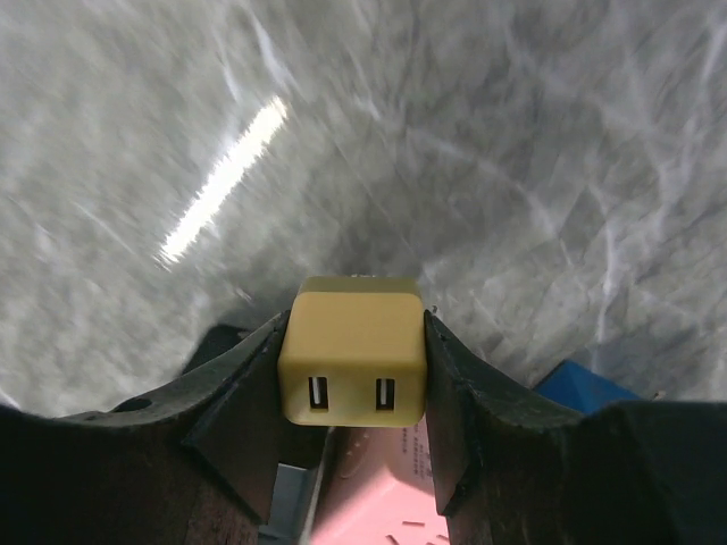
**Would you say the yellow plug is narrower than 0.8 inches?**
no

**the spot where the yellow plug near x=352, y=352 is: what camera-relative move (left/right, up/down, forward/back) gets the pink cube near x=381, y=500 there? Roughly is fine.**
0 inches to the left, 2 inches up, 1 inch back

